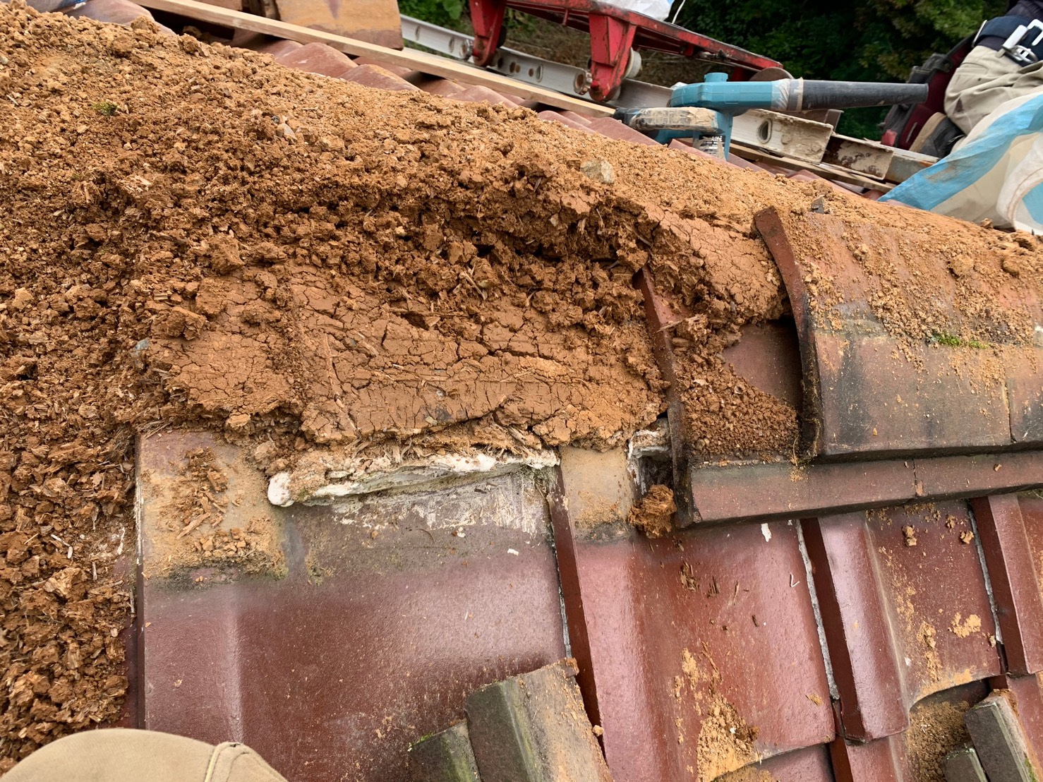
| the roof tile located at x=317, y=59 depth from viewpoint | 1.6 m |
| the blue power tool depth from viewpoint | 2.0 m |
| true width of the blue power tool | 0.2 m |
